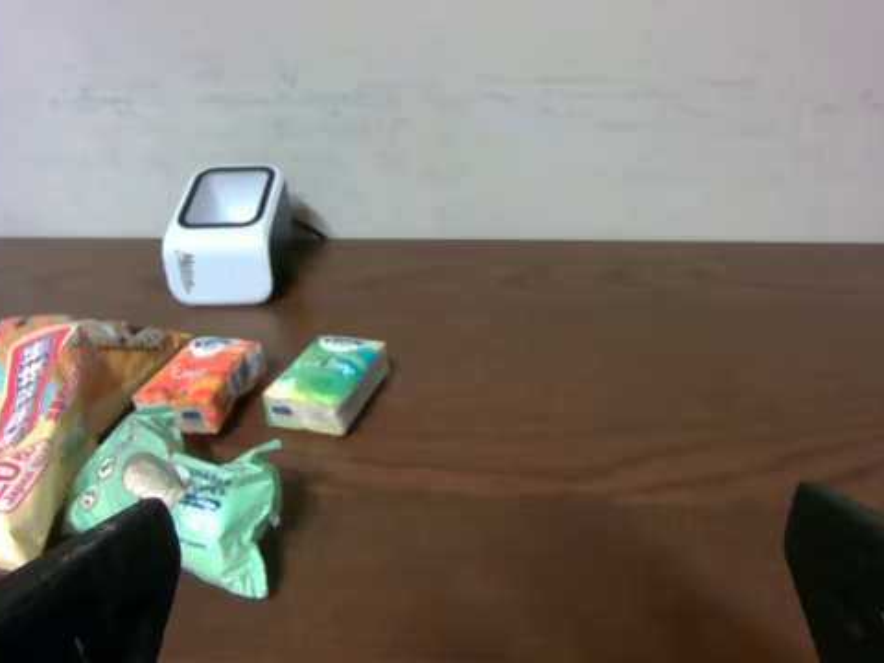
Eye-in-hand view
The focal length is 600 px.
(1) How far does the green packet located at 223,498 sit to either side of the jaws in inches?
Solution: left by 4.3 in
(2) Would the green packet located at 223,498 remain out ahead of the end effector after it moves 8.2 in forward?
Solution: no
